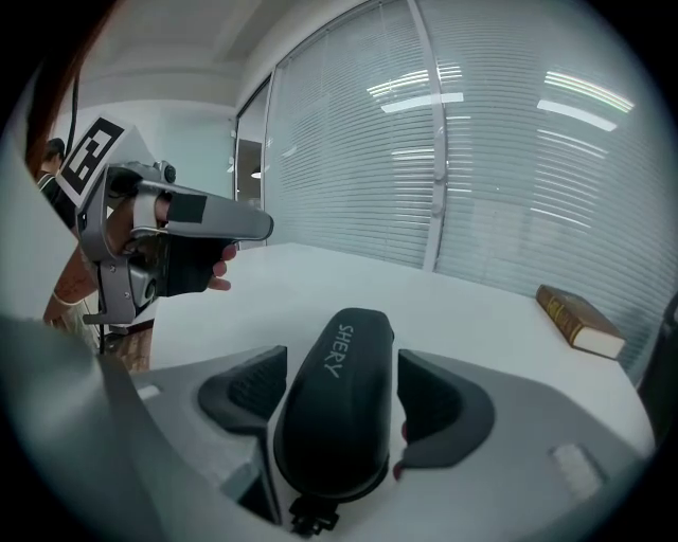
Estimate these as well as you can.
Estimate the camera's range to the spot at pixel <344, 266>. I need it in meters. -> 0.497
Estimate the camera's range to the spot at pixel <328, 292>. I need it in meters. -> 0.330
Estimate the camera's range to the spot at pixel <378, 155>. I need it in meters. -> 0.497
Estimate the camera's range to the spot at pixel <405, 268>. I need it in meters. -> 0.486
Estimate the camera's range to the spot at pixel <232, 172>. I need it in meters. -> 1.473
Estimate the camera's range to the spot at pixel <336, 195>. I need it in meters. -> 0.657
